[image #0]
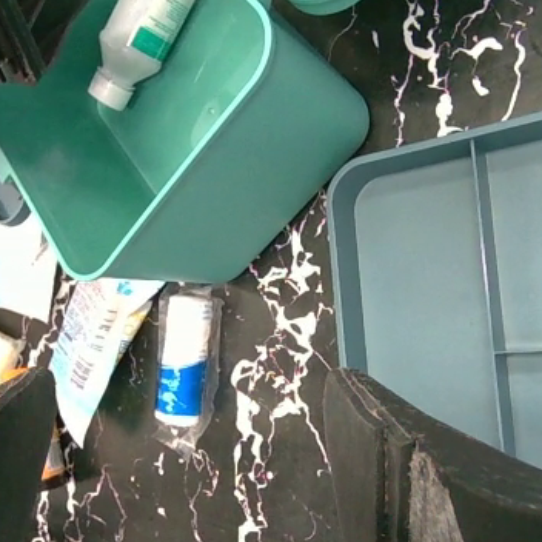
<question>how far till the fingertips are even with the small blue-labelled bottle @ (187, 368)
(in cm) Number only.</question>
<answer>14</answer>
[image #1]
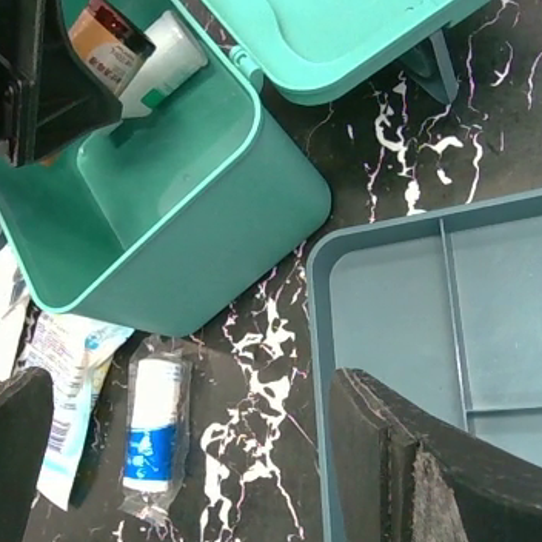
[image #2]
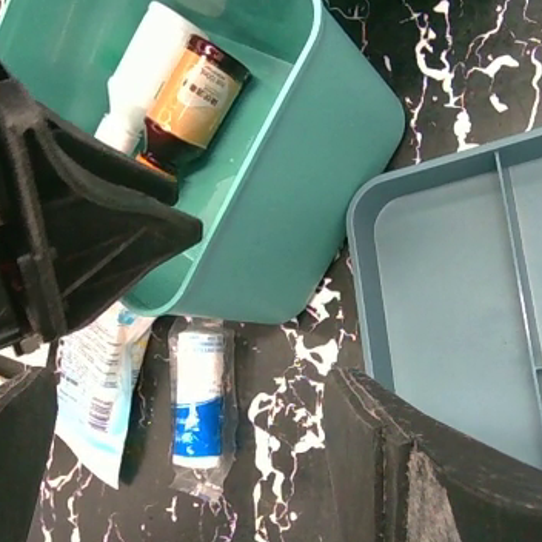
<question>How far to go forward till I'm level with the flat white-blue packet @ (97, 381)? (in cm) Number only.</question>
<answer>14</answer>
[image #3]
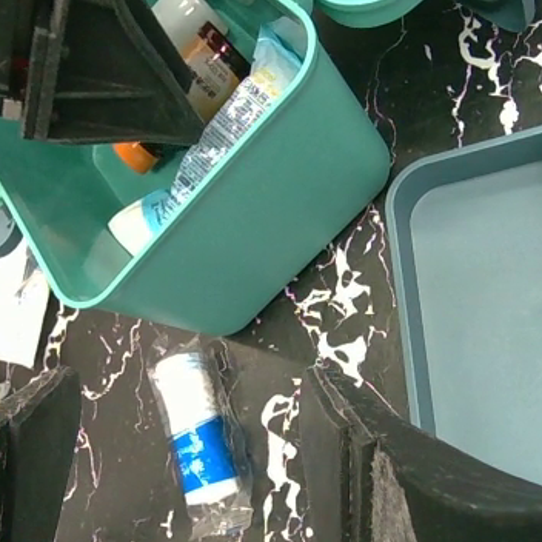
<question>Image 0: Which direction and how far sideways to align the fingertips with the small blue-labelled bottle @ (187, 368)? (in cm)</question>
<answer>left: 1</answer>
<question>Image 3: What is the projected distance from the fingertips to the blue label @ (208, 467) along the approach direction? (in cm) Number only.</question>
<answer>6</answer>
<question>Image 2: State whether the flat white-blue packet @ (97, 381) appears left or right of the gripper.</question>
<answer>left</answer>
